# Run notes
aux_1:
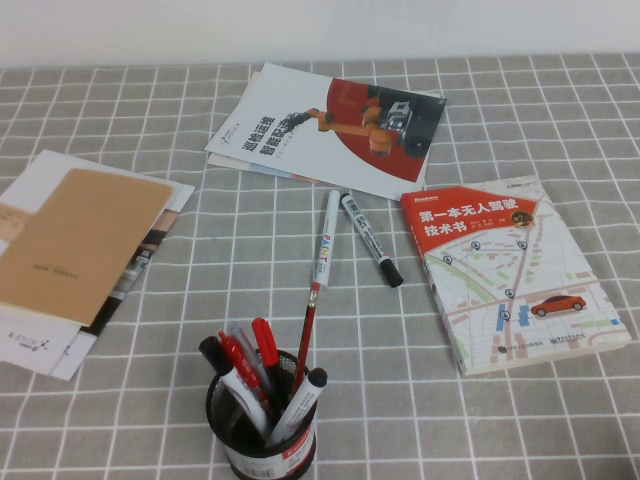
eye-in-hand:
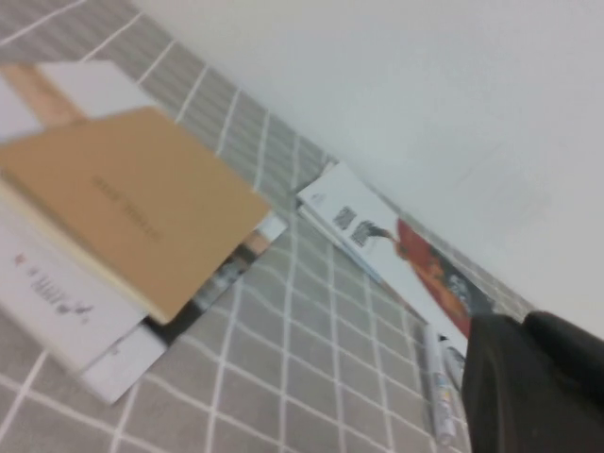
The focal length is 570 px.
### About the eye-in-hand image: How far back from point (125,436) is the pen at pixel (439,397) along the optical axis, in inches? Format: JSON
{"estimate_in": 9}

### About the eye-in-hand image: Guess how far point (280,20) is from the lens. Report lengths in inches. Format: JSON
{"estimate_in": 27}

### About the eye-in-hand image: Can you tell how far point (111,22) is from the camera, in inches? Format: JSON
{"estimate_in": 25}

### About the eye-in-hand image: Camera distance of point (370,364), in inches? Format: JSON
{"estimate_in": 18}

